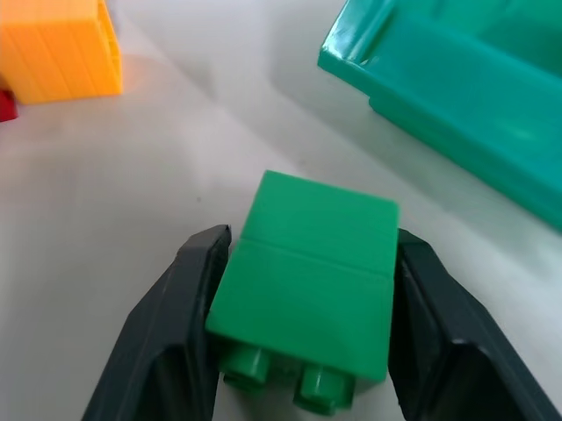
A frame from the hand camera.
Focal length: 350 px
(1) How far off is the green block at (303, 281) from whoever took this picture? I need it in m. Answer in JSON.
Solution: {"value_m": 0.069}
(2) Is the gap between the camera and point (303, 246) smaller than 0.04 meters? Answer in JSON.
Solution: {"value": false}
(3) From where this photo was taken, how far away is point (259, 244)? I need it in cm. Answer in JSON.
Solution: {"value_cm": 7.4}
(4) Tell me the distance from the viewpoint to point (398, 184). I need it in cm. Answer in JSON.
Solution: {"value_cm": 11.8}
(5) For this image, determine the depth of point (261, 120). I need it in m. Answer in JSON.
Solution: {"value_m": 0.133}
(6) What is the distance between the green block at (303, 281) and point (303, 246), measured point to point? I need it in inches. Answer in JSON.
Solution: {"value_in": 0.3}
